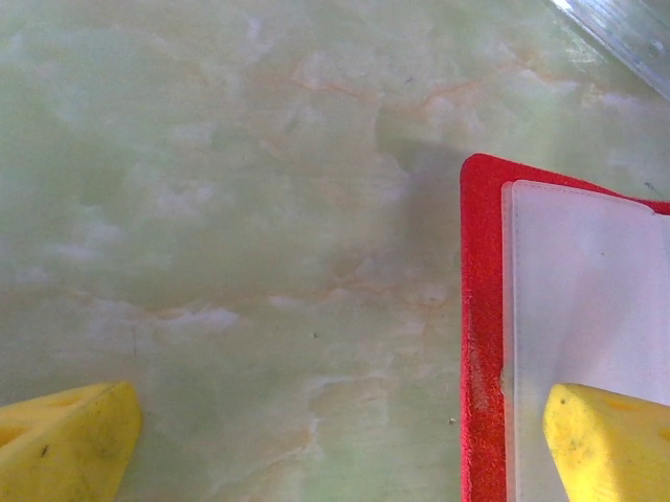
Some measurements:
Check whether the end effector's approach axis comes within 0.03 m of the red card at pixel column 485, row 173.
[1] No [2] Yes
1
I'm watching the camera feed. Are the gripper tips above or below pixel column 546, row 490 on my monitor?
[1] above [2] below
1
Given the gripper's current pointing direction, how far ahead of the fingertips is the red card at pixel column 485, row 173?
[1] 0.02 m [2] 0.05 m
2
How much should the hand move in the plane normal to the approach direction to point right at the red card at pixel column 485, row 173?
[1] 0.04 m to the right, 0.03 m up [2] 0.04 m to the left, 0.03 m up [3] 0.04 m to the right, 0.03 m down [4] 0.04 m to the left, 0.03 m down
1
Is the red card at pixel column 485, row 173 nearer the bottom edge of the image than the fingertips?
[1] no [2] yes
1
